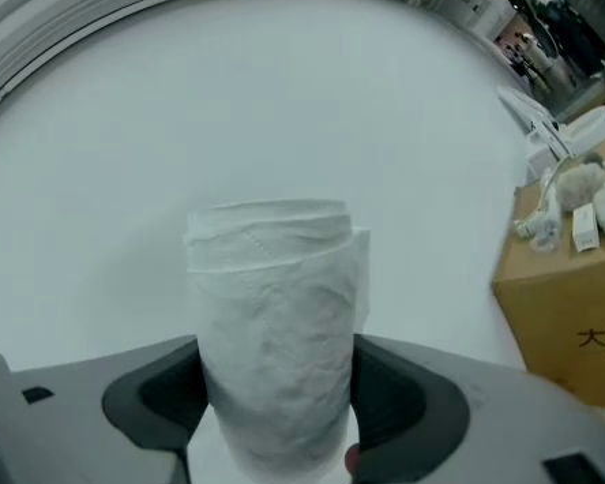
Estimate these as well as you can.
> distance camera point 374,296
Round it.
Estimated at 41cm.
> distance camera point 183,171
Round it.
Estimated at 38cm.
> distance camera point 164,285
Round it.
Estimated at 32cm.
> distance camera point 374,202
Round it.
Estimated at 47cm.
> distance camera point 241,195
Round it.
Estimated at 39cm.
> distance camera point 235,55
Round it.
Estimated at 53cm.
